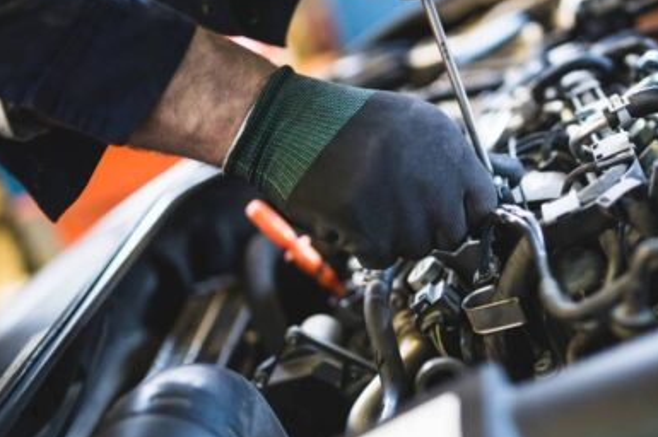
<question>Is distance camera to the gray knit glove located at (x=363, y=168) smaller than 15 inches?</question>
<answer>No.</answer>
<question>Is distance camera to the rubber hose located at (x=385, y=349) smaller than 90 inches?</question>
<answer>Yes.</answer>
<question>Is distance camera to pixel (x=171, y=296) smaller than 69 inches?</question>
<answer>Yes.</answer>
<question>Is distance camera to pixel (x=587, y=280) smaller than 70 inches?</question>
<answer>Yes.</answer>
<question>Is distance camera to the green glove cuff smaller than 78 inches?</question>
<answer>Yes.</answer>
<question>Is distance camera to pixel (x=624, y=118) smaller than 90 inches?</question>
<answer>Yes.</answer>
